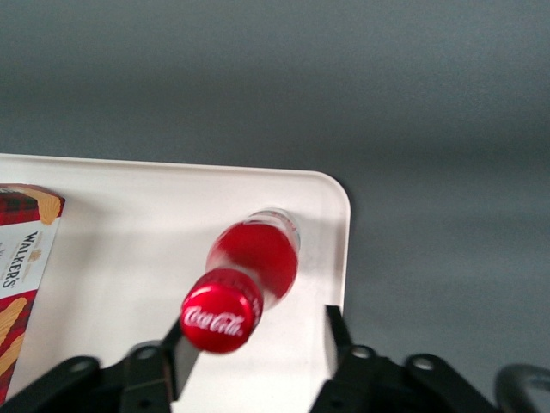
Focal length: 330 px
1. what depth is the bottle at column 245, row 274 at
Looks like 4.8 inches.
2. Compared with the spot at pixel column 527, row 159, is the spot at pixel column 449, row 384 farther from the camera? (Y/N)
N
3. Less than 6 inches between the lens and the spot at pixel column 441, row 151? (Y/N)
N
